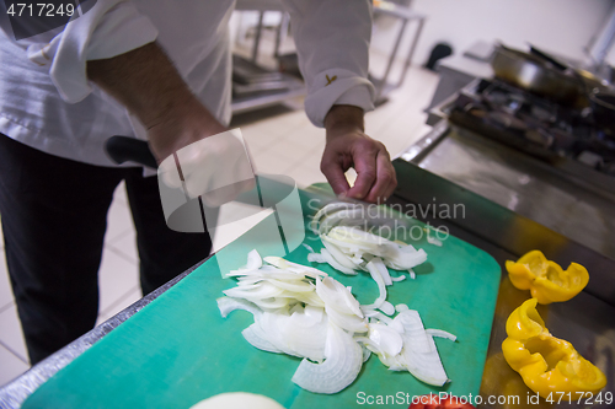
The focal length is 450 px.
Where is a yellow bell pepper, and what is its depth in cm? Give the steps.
Location: (546, 358)
Edges: (507, 321), (594, 393)
Size in pixels = √((594 − 507)² + (393 − 321)²) = 113 px
Actual size ≈ 9.4 cm
Distance = focal length × actual size / size in pixels = 450 × 9.4 / 113 = 37.4 cm
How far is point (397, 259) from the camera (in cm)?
46.4
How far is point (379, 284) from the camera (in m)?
0.437
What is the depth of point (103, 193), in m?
0.514
